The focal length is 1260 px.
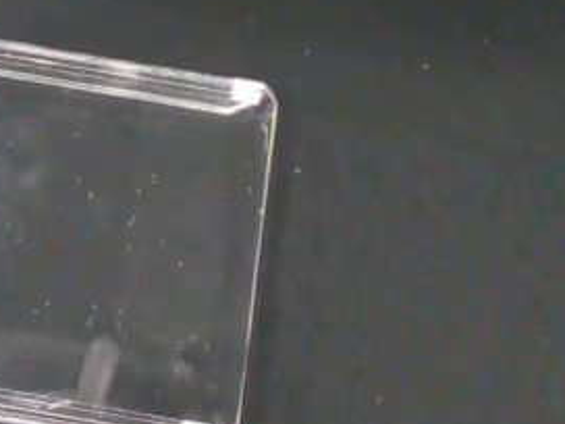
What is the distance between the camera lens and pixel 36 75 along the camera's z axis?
0.320 metres

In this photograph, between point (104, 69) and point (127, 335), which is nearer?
point (127, 335)

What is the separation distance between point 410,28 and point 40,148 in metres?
0.108

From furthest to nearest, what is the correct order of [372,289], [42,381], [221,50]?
[221,50]
[372,289]
[42,381]

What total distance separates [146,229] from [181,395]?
0.042 meters

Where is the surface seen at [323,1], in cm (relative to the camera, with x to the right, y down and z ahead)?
(1.1, -5.8, 34.9)

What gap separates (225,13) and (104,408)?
11.7 cm

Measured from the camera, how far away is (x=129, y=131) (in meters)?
0.316

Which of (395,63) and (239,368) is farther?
(395,63)

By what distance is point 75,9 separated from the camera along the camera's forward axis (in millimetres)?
335

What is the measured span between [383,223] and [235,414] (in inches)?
2.51

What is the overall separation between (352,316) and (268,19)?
0.088 metres

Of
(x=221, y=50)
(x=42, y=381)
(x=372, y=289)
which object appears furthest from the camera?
(x=221, y=50)

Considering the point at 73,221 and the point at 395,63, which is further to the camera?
the point at 395,63

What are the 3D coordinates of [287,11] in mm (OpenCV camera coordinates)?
(2, -55, 346)

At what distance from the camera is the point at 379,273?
0.311m

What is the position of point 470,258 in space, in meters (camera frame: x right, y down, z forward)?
(0.045, 0.011, 0.317)

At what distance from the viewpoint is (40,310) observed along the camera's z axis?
28.9 cm

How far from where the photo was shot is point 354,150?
1.073 feet

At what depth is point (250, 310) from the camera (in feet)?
0.978

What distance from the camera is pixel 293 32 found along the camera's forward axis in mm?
343

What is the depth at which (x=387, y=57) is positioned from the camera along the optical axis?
1.126ft

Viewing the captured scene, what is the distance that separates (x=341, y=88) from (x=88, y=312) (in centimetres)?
9.4
